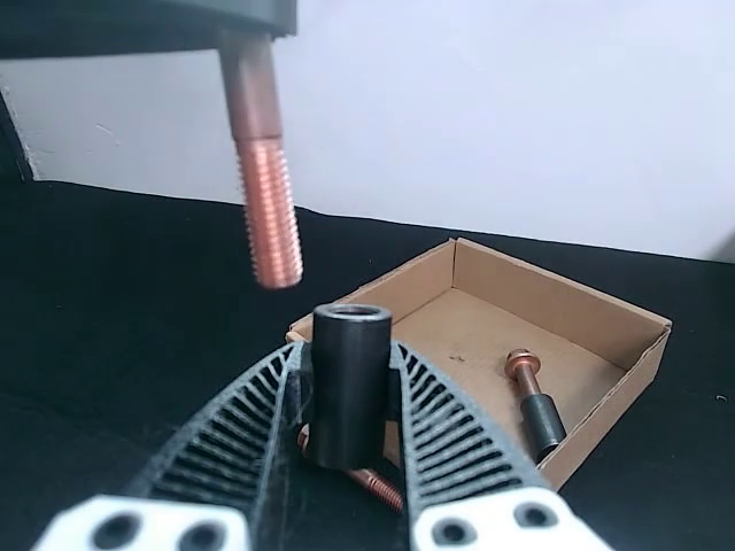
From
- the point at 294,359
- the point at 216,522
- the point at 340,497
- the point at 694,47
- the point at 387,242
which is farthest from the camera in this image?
the point at 387,242

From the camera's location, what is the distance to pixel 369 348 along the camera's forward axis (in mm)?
124

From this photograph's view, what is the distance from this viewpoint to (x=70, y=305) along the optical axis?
1.544 feet

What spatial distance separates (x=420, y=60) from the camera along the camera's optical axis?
0.44 meters

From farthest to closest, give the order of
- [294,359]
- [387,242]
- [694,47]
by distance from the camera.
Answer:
1. [387,242]
2. [694,47]
3. [294,359]

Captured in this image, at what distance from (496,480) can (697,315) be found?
1.171 ft

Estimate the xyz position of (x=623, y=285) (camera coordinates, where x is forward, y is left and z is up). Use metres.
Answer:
(0.410, -0.204, -0.013)

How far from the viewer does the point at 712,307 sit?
0.38 m

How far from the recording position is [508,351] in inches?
13.77

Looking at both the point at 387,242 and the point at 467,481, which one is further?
the point at 387,242

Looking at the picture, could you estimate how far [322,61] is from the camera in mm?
474

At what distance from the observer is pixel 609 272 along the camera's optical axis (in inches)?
16.88

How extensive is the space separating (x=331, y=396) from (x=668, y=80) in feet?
1.22

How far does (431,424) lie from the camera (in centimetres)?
10.1

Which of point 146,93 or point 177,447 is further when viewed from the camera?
point 146,93

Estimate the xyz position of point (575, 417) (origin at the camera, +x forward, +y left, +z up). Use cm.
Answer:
(29.5, -12.0, -8.4)

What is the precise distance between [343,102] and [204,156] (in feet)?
0.62

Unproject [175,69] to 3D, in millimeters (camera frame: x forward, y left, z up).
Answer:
(537, 192, 204)

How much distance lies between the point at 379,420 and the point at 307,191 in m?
0.45

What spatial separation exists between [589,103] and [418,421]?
37.0 cm

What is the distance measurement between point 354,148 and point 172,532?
18.19 inches

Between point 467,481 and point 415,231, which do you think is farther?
point 415,231

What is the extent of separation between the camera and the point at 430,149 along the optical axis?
0.47 meters
